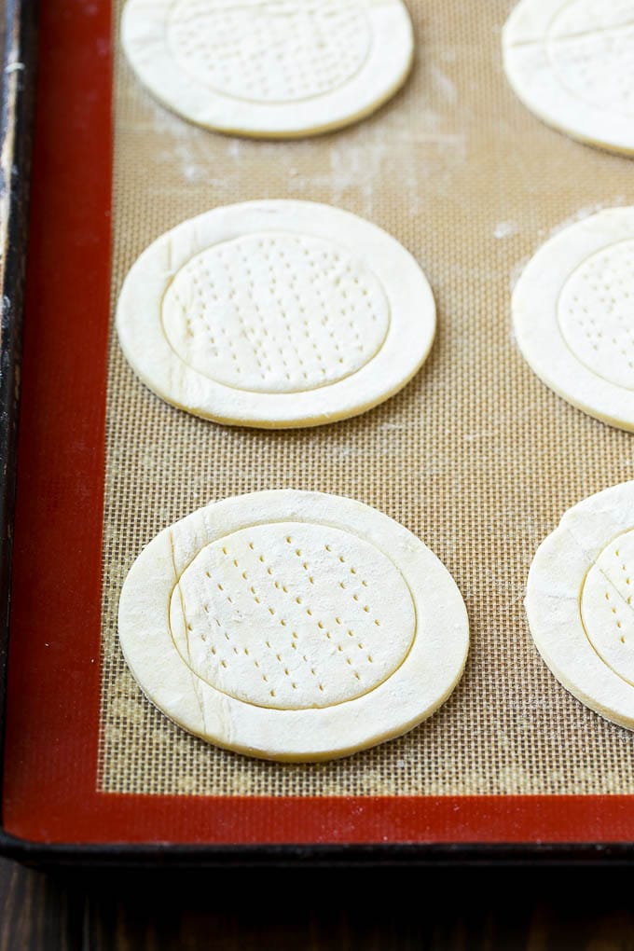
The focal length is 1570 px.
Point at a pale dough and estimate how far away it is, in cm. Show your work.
Pixel: (293, 627)
Edge pixels: (118, 610), (467, 640)
Span in pixels = sqrt((467 - 118)^2 + (640 - 610)^2) = 350 px
Real span ≈ 9.5 cm
Depth = focal length * real span / span in pixels = 1570 * 9.5 / 350 = 42.6 cm
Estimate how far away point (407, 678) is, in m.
0.421
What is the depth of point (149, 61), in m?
0.536
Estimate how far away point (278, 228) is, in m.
0.499
